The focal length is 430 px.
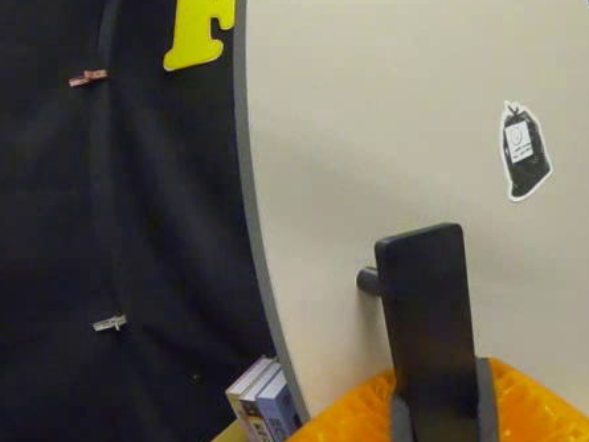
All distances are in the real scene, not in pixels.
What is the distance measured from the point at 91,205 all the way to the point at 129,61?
420 mm

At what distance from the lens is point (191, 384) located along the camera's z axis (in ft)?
3.715

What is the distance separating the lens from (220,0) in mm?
899

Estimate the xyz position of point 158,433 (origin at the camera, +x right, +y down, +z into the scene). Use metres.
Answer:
(-0.483, 0.725, 1.136)

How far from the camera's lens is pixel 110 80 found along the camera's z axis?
3.365 feet

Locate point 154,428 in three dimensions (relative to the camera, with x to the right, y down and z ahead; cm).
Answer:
(-49.0, 70.2, 113.4)

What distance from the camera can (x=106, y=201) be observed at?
106.1cm

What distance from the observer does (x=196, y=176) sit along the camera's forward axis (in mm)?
1002

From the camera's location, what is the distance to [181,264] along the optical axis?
3.453ft

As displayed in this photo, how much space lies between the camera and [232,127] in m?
0.948

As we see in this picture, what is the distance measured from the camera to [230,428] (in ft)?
2.835

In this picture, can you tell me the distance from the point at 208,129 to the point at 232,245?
11.93 inches

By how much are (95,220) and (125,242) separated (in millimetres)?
105

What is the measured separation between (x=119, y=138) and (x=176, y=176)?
210 millimetres

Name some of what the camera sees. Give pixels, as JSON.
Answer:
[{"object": "shoe cabinet door", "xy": [413, 84]}]
